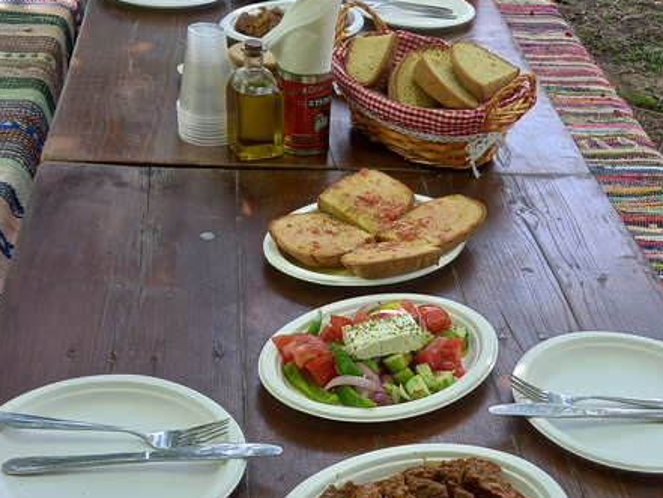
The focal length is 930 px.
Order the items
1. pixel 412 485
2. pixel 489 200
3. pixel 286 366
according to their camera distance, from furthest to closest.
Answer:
pixel 489 200, pixel 286 366, pixel 412 485

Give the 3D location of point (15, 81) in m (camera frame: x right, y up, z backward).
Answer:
(-0.99, 0.52, -2.98)

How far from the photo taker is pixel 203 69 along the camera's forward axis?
1959 mm

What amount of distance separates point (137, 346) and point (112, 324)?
8 cm

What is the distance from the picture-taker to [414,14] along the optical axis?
273 cm

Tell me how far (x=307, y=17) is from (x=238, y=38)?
596 millimetres

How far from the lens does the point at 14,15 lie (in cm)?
334

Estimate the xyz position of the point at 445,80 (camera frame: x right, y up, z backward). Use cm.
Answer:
(25, 37, -205)

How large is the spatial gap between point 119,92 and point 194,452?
49.8 inches

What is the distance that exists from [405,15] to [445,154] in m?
0.85

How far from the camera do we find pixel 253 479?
123cm

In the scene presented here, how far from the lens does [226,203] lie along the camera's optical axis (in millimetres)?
1869

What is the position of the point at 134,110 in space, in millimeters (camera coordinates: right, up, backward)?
(-456, 321, -2193)

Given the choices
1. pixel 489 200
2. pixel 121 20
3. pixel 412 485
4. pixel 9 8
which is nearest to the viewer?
pixel 412 485

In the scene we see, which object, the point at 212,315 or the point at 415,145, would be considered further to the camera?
the point at 415,145

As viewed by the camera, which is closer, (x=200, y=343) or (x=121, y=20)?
(x=200, y=343)

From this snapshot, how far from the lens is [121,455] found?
123cm

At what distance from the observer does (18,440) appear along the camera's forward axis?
126 cm

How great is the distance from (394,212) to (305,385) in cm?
52

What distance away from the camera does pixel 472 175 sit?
204 centimetres

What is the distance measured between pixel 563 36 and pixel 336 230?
7.80ft

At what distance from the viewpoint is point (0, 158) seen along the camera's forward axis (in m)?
2.62

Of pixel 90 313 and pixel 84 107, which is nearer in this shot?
pixel 90 313
